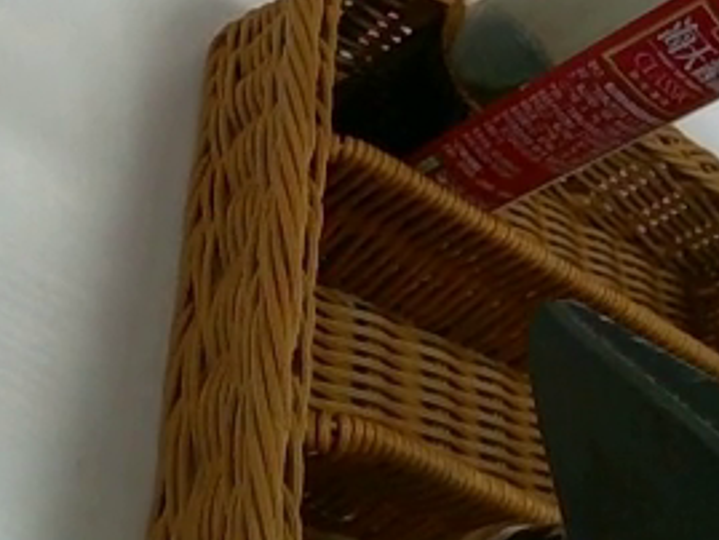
By my estimate, the spot at (624, 391) is 0.116 m from the camera.
The spot at (70, 148) has a depth from the camera of 0.303 m.
Of the two, the spot at (217, 311) and the spot at (386, 143), the farther is the spot at (386, 143).
As the crow flies, the spot at (624, 6) to the spot at (97, 70) is 0.159 m.
The depth of the spot at (97, 70) is 0.323 m.
The direct distance between the spot at (110, 375) and the spot at (624, 391) works out to 0.193 m.
In camera coordinates, the spot at (624, 6) has a depth of 0.270 m.
